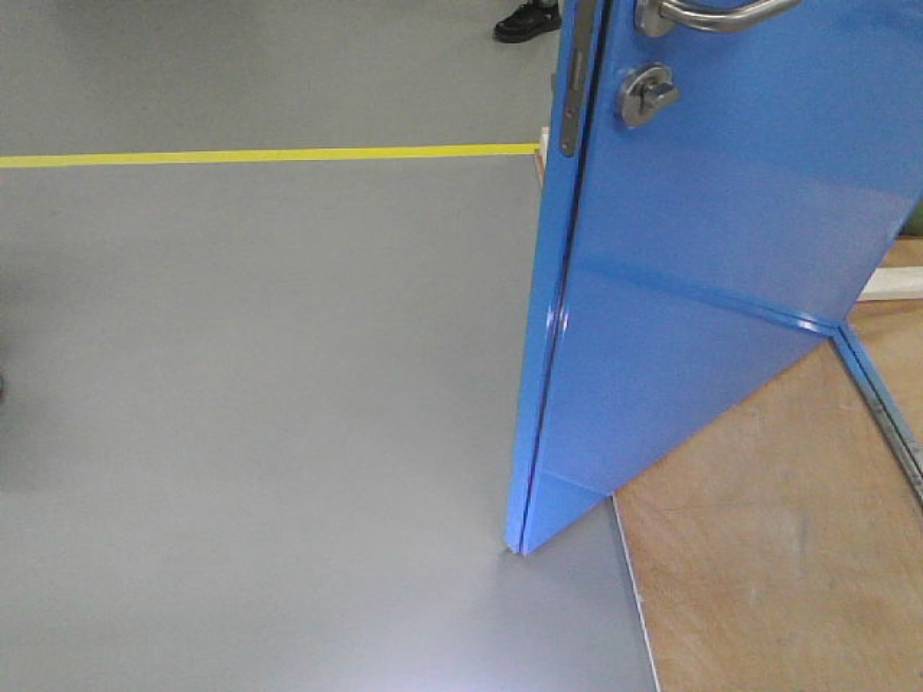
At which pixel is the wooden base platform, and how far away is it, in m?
(779, 549), 1.320 m
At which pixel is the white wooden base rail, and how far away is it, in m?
(886, 283), 1.694 m
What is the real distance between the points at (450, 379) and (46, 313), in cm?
102.6
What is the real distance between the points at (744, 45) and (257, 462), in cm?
117.0
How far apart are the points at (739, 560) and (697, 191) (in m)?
0.800
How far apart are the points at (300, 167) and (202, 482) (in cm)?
100.9
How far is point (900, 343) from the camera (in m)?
1.618
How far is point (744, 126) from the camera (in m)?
0.786
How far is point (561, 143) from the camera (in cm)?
65.3
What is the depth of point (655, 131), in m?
0.680
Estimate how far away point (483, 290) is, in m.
1.789
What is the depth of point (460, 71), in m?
2.523
